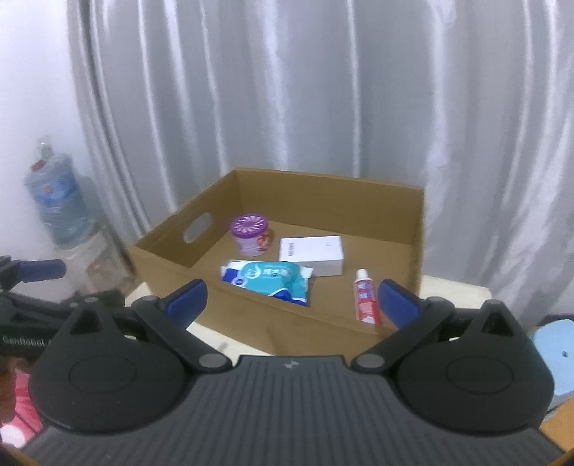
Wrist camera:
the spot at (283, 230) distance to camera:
21.0 inches.
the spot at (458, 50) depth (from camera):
12.7 inches.
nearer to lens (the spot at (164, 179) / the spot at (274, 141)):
The spot at (274, 141).
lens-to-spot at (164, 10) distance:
18.7 inches.
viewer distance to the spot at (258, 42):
17.8 inches.
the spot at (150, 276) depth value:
13.8 inches.
